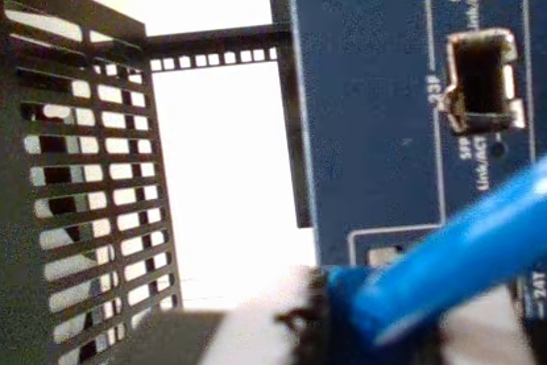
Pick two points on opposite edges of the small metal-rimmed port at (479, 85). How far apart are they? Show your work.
Real size ≈ 1.6 cm
Edges: (474, 31), (485, 132)
Apparent size = sqrt((485 - 474)^2 + (132 - 31)^2) = 102 px
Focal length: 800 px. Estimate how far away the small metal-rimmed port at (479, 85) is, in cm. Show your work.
Depth = focal length * real size / apparent size = 800 * 1.6 / 102 = 12.5 cm
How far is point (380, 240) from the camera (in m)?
0.135
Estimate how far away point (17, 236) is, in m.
0.331
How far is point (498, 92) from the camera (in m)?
0.131
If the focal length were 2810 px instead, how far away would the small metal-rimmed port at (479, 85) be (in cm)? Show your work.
Depth = focal length * real size / apparent size = 2810 * 1.6 / 102 = 44.1 cm
